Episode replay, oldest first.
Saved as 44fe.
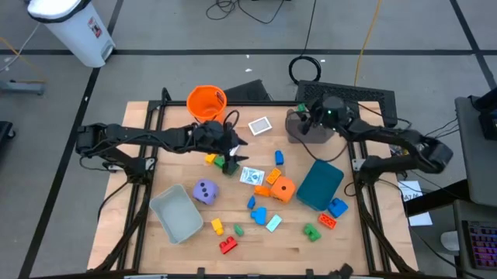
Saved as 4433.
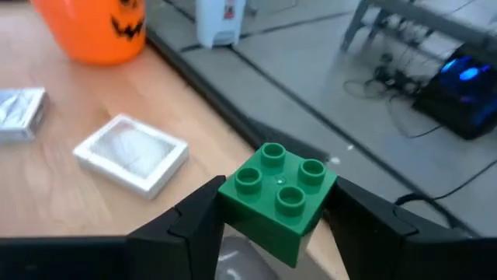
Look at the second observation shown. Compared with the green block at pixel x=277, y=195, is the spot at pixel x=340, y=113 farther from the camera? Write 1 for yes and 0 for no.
1

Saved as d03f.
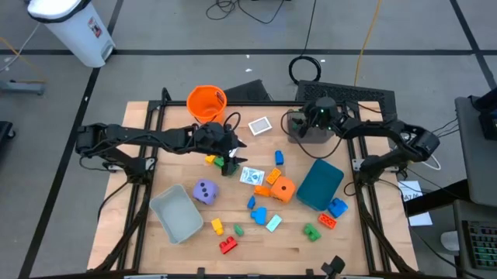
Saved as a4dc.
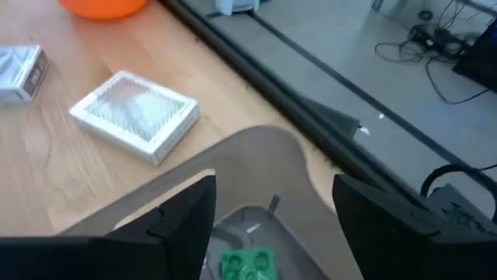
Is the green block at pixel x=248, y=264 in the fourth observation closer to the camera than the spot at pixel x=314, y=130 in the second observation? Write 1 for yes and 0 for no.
1

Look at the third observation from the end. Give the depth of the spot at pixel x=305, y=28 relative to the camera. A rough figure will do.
about 269 cm

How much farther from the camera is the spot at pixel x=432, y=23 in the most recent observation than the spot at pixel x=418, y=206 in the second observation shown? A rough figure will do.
91 cm

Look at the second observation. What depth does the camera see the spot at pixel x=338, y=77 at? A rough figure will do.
about 210 cm

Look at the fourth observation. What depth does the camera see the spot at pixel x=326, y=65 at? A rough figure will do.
about 170 cm

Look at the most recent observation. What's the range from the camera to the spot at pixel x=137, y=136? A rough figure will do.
about 20 cm

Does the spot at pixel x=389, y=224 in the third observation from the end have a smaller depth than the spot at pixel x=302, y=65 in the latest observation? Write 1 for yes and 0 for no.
1

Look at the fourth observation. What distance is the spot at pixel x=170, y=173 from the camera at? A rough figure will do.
about 21 cm

